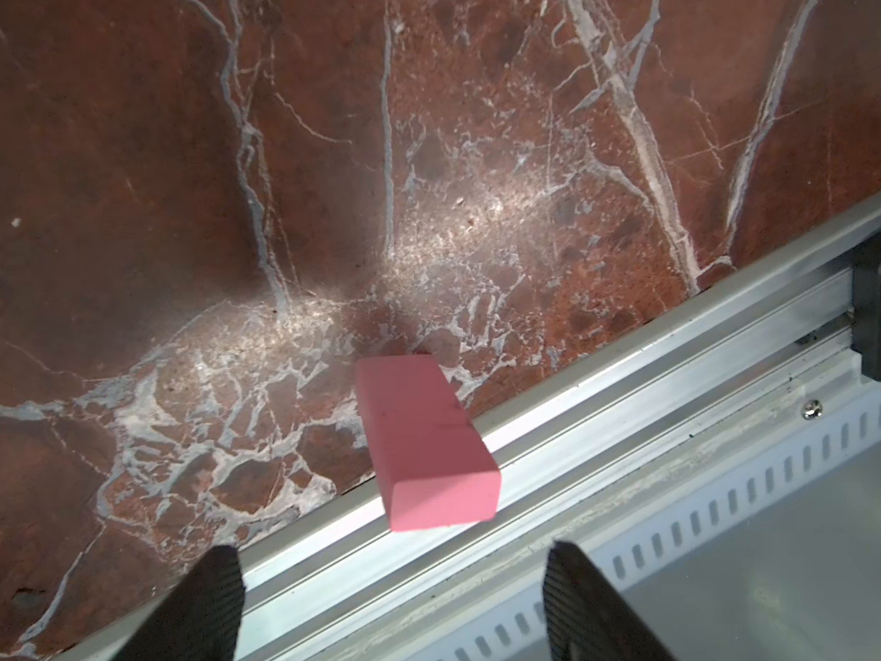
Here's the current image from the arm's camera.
Query: what is distance of the pink block to the camera
Result: 11.9 centimeters
Query: Give me the side offset to the pink block, measured from the fingertips.
Result: right by 1.1 centimeters
